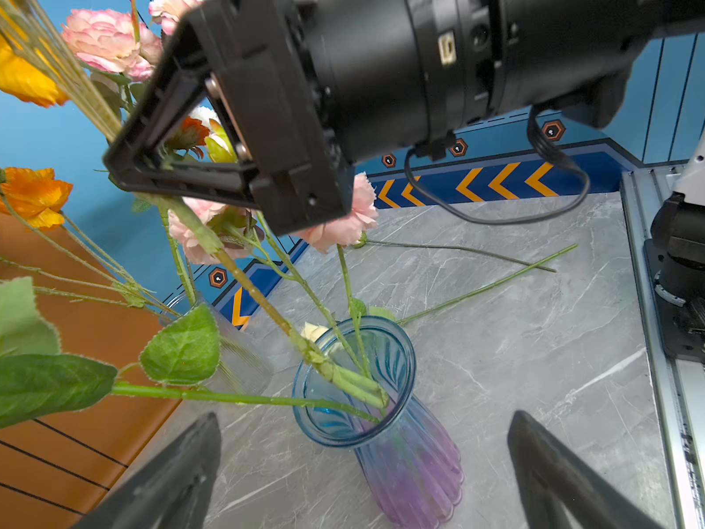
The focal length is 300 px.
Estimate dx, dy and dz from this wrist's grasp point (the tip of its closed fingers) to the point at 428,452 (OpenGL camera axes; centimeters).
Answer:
(6.7, -11.1, -17.7)

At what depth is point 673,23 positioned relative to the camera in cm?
9.7

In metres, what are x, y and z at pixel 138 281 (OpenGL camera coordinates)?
(-0.399, -0.028, -0.574)

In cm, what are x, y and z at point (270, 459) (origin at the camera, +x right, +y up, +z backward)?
(-12.0, -26.8, -44.7)

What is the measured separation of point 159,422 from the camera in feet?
1.998

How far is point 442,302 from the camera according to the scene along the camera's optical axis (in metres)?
0.528

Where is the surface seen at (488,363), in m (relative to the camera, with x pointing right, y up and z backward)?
(0.195, -0.131, -0.417)

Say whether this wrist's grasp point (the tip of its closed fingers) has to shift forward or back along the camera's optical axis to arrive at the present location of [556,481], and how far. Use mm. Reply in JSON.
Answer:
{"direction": "back", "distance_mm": 23}

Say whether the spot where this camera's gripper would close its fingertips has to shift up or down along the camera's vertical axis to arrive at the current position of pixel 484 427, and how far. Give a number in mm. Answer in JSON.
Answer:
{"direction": "down", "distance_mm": 139}

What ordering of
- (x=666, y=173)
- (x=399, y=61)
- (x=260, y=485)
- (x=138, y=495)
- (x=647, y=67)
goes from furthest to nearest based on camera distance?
(x=666, y=173) → (x=647, y=67) → (x=260, y=485) → (x=399, y=61) → (x=138, y=495)

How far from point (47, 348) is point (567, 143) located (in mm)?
790

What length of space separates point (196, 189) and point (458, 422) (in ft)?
1.279

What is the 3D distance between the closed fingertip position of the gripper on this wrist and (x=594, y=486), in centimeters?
5.9

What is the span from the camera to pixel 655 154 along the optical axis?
54.2 cm

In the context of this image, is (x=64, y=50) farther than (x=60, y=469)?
No

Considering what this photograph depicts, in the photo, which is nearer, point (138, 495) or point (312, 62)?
point (138, 495)

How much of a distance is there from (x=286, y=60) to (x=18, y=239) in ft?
1.973

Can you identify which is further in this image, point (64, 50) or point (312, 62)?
point (64, 50)

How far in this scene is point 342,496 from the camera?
0.373 metres

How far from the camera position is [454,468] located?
0.305 meters

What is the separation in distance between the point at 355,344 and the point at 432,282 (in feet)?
1.136

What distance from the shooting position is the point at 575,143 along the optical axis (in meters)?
0.589

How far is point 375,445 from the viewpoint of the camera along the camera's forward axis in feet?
0.780

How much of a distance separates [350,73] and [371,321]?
0.195 meters

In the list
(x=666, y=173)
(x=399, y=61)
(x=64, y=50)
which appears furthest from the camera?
(x=666, y=173)

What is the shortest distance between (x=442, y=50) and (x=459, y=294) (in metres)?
0.479

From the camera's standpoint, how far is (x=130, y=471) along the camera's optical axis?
54.3 centimetres
